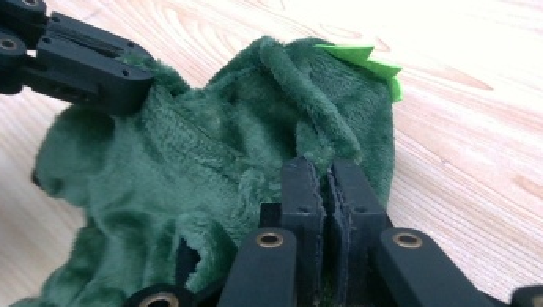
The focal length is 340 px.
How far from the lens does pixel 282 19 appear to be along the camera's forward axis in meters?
0.282

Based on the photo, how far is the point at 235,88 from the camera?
151 millimetres

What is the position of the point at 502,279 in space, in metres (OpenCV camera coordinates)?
(0.106, 0.058, 0.149)

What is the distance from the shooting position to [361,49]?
0.138m

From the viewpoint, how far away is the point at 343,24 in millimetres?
264

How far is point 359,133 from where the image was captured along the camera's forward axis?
131mm

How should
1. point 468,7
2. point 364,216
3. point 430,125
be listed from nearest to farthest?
1. point 364,216
2. point 430,125
3. point 468,7

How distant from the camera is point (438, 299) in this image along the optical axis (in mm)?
52

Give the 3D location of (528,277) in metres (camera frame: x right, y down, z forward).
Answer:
(0.116, 0.056, 0.147)

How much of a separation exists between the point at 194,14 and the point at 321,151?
25.4 centimetres

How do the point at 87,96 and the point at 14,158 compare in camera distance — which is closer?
the point at 87,96

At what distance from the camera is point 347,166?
0.094 metres

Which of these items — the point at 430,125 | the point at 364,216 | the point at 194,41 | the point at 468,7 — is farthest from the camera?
the point at 194,41

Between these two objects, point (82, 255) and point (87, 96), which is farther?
point (82, 255)

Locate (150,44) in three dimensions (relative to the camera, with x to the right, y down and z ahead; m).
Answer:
(-0.102, -0.092, 0.297)

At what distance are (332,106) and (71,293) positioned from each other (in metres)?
0.149

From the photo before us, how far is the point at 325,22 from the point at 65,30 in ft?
0.617

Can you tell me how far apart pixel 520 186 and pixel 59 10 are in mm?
423

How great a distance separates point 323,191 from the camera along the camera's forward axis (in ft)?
0.312

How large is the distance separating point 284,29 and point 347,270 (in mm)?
234

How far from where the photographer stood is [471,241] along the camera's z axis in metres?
0.160

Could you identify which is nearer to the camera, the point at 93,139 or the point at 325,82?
the point at 325,82

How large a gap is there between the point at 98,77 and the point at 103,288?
9.3cm
